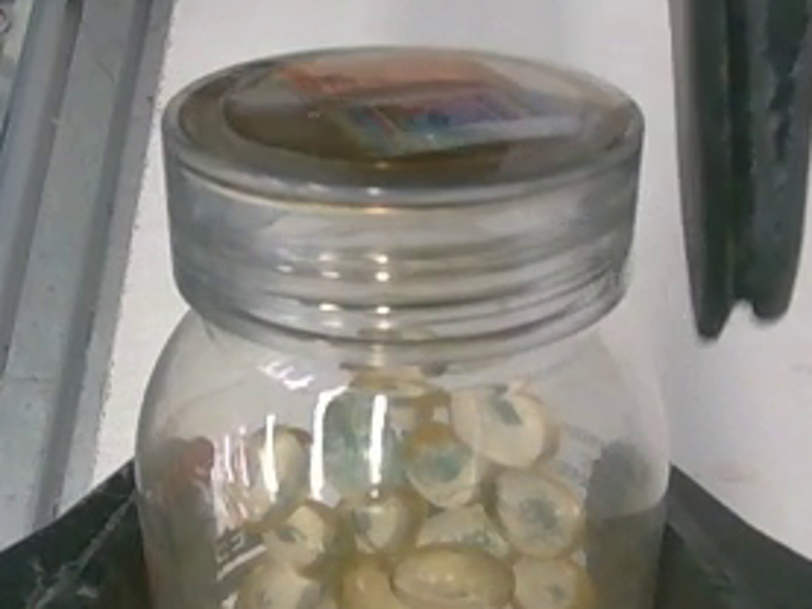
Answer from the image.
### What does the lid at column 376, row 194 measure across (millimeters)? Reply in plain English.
A gripper closing on the lid at column 376, row 194 needs an opening of about 36 mm.

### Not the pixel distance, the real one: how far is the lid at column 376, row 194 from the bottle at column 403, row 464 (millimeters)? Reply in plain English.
distance from the lid at column 376, row 194 to the bottle at column 403, row 464 is roughly 23 mm

